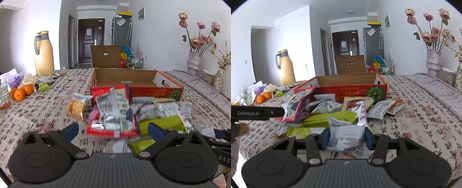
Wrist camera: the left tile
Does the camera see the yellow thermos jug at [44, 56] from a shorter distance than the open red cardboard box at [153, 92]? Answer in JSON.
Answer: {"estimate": false}
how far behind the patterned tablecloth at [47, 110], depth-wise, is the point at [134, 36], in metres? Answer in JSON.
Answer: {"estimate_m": 2.276}
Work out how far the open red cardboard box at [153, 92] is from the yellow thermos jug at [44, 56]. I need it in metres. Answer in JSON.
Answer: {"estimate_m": 0.645}
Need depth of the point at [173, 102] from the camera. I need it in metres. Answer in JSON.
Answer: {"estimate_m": 0.294}
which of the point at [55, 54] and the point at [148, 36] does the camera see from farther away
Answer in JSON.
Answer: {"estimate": "point at [55, 54]"}
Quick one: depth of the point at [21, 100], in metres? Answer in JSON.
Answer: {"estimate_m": 0.322}
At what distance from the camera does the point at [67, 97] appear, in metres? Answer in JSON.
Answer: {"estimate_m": 0.373}
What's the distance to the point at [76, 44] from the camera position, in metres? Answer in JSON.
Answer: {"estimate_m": 3.877}
